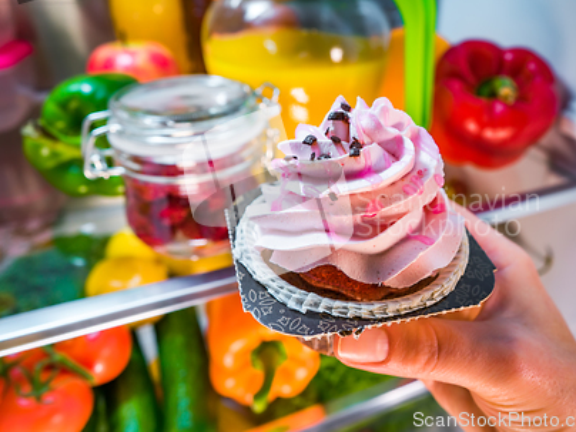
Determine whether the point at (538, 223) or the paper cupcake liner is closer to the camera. Going with the paper cupcake liner.
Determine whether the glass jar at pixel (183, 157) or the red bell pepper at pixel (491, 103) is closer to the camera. Going with the glass jar.
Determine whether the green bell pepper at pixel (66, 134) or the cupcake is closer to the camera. Going with the cupcake.
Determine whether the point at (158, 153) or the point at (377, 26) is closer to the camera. Going with the point at (158, 153).
